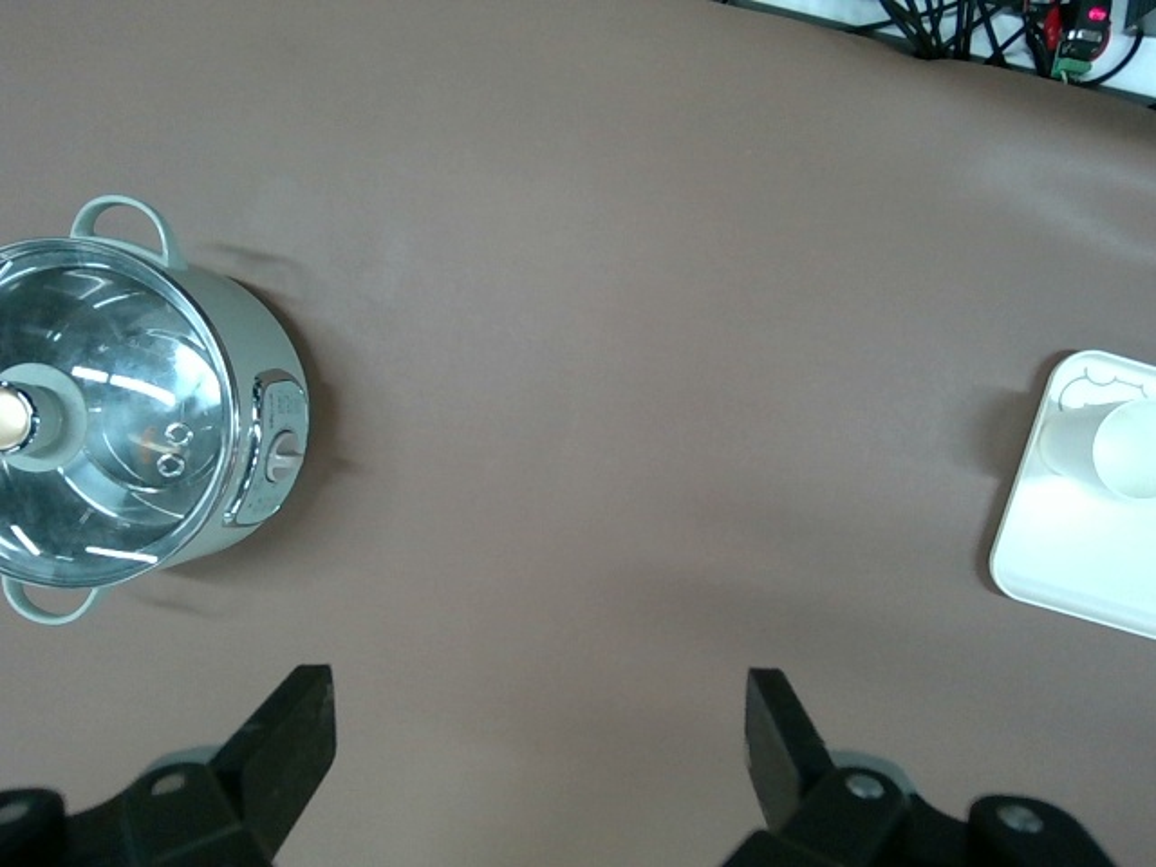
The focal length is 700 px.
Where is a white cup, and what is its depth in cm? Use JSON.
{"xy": [1102, 447], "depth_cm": 51.4}
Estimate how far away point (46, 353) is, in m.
0.519
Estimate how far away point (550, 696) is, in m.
0.620
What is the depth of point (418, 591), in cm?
61.7
